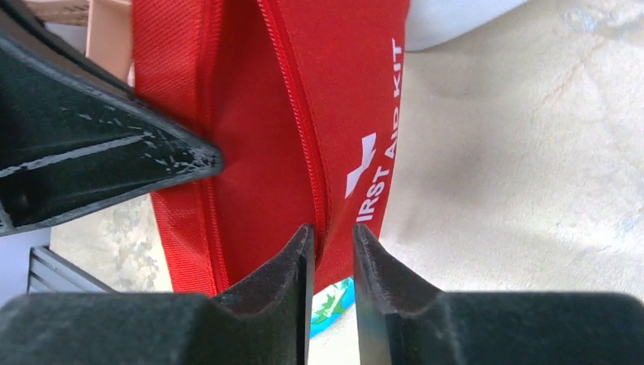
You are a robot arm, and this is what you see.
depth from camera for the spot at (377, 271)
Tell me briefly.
Estimated at 9.2 cm.
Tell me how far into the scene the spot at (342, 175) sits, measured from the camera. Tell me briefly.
It's roughly 14.3 cm from the lens.
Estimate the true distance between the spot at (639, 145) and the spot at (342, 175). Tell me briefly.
That's roughly 19.5 cm.
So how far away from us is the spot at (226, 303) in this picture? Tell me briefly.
The depth is 7.0 cm.
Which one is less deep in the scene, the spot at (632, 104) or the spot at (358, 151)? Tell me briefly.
The spot at (358, 151), by the look of it.
